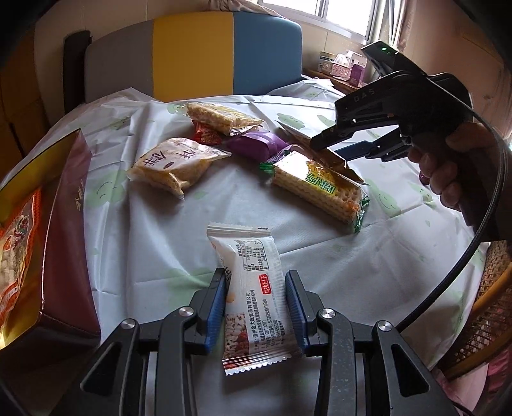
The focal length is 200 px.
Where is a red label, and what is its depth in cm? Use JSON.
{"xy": [265, 284], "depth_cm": 10.3}
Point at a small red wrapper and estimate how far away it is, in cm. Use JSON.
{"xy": [206, 138], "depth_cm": 22.2}
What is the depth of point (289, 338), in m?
0.087
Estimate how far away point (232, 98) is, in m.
0.365
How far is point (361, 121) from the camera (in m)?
0.143
